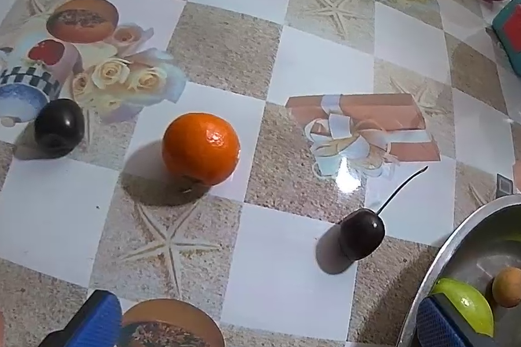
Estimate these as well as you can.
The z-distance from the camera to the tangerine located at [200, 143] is 15cm.
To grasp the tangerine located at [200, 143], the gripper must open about 4cm.
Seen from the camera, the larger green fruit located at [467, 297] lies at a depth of 16cm.
